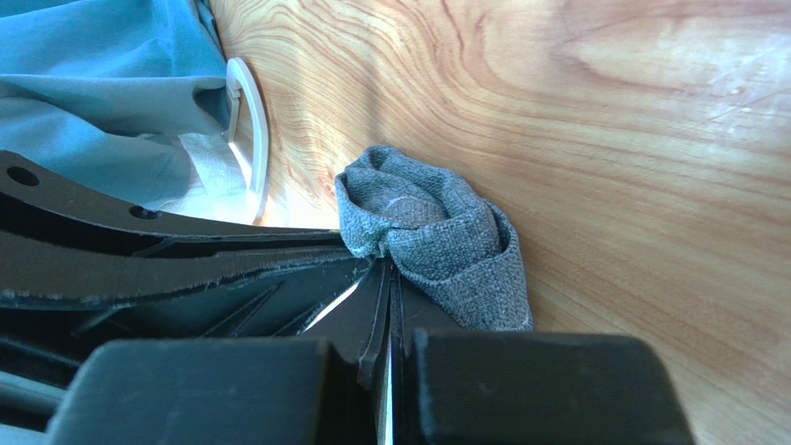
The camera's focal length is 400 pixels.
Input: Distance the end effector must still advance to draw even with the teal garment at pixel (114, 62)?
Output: 28.0 centimeters
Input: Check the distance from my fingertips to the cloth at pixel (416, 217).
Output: 3.7 centimeters
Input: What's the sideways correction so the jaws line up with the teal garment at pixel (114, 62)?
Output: left: 26.9 centimeters
